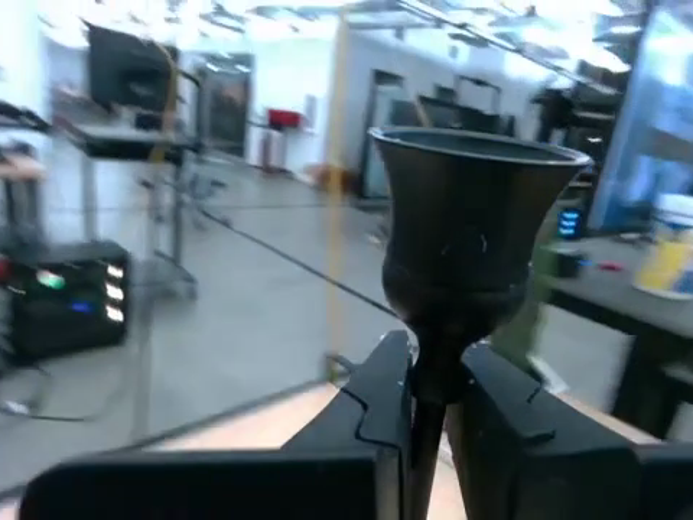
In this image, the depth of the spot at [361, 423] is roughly 6cm.
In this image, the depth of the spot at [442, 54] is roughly 548cm.
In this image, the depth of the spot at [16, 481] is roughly 153cm.
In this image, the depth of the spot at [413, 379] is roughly 9cm.
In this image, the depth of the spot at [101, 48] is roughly 237cm.
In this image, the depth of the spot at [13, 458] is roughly 162cm.
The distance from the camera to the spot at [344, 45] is 571cm.
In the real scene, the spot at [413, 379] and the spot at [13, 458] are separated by 201cm, point to point.
